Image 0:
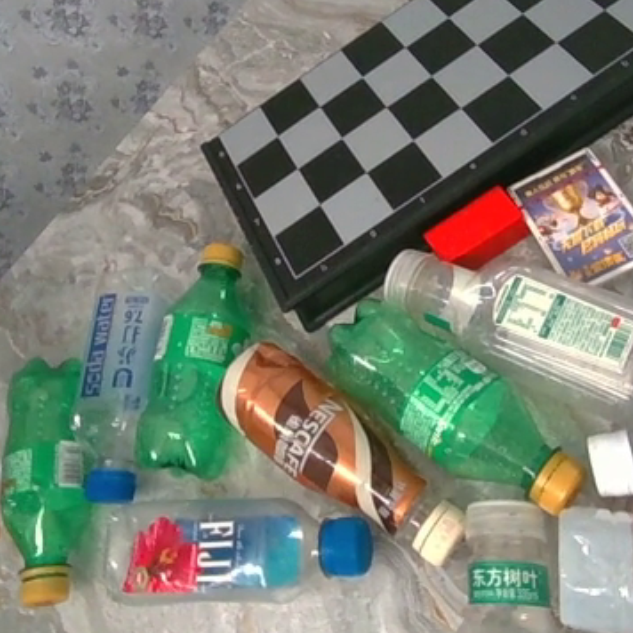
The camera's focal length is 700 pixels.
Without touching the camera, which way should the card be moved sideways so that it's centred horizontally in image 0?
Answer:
Left.
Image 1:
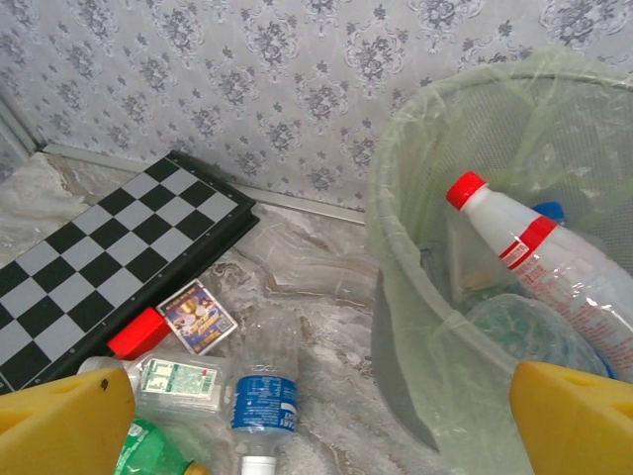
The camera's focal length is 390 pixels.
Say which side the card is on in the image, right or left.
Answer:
Left.
